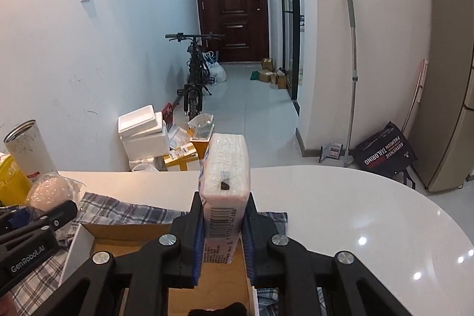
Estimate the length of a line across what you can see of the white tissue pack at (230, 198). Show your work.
Physical span: about 1.9 cm
Opposite edges: (201, 198), (248, 198)
Span in the image = 248 - 201 = 47 px
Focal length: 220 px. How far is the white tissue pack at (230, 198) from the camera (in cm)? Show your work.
Distance from the camera = focal length * physical span / span in the image = 220 * 1.9 / 47 = 8.9 cm
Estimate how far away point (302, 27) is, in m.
1.90
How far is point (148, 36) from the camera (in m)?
1.69
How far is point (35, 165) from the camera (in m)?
0.30
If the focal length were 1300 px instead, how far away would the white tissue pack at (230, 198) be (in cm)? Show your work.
Distance from the camera = focal length * physical span / span in the image = 1300 * 1.9 / 47 = 52.6 cm
